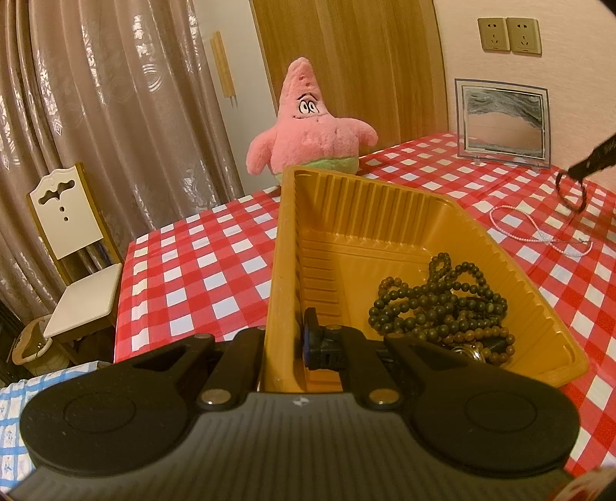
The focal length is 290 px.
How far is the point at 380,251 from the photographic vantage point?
0.29 m

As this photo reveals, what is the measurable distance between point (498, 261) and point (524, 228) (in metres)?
0.18

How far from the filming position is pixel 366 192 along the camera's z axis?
11.45 inches

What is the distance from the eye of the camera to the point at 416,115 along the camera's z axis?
2.128 ft

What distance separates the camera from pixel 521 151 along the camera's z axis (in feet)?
1.43

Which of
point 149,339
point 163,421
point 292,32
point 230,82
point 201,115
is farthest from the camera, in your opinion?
point 201,115

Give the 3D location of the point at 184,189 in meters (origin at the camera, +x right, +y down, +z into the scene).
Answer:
(-0.560, -0.265, 1.299)

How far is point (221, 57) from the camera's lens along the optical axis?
0.71 meters

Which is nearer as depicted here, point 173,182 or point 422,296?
point 422,296

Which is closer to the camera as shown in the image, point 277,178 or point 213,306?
point 213,306

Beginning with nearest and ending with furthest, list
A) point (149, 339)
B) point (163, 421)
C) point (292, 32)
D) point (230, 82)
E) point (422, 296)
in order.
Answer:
point (163, 421) < point (422, 296) < point (149, 339) < point (292, 32) < point (230, 82)

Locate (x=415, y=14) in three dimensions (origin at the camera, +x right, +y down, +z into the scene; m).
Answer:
(0.293, -0.581, 0.507)

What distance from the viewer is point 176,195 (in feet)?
4.29

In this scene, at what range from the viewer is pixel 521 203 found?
35.1 cm

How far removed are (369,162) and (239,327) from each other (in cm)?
45.7

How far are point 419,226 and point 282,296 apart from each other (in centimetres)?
22.7

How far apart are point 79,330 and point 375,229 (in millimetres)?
1160

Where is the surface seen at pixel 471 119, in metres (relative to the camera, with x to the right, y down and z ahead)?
(0.356, -0.258, 0.477)

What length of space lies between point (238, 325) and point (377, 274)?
0.15m

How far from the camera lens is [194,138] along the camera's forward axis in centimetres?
120.1

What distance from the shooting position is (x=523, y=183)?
400 millimetres

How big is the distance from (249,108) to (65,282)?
1.25 m

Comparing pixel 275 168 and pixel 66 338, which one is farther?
pixel 66 338
